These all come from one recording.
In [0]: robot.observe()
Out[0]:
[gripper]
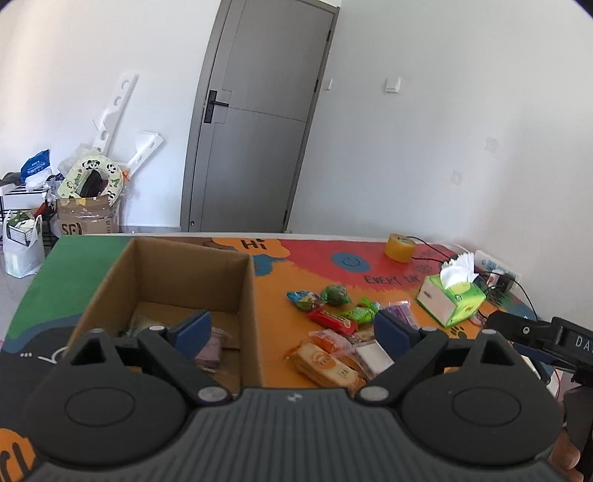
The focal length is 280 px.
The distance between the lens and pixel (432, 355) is 7.6 centimetres.
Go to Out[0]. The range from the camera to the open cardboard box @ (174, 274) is 32.6 centimetres.
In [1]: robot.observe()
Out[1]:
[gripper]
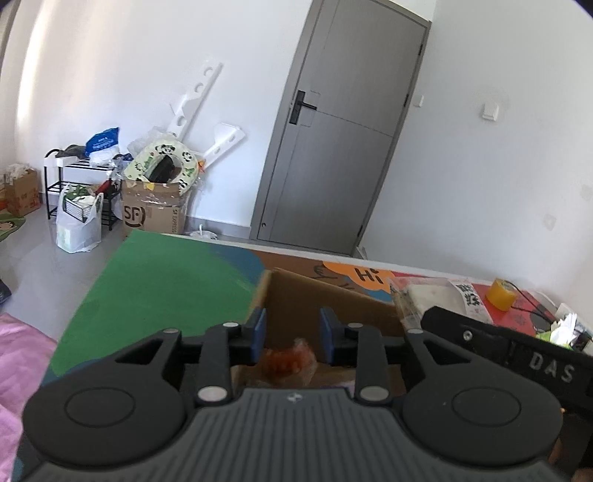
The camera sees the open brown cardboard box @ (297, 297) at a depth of 24.5 centimetres.
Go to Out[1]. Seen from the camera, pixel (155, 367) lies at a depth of 6.7 centimetres.
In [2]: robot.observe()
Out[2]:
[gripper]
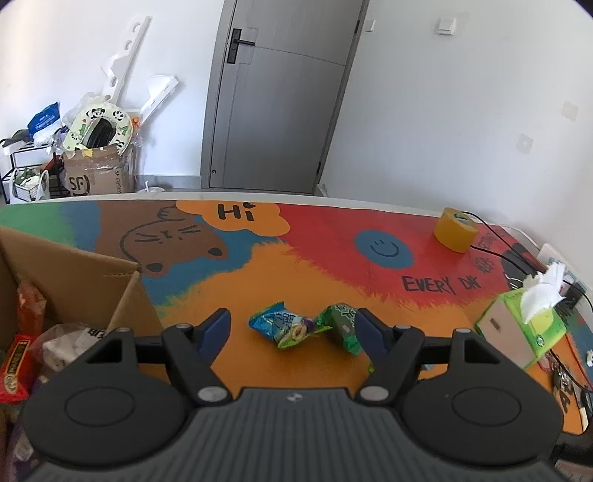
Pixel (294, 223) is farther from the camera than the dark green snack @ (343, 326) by 16.7 centimetres.
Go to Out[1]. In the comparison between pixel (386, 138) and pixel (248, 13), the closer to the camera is pixel (248, 13).
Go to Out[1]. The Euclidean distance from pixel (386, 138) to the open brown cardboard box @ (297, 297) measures 186.2 centimetres.
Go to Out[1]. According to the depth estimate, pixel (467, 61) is 106.3 centimetres from the camera.
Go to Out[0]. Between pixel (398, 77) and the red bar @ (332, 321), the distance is 129.3 centimetres.
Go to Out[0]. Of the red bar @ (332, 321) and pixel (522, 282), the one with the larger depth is pixel (522, 282).
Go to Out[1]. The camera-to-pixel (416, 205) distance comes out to 151.9 centimetres.
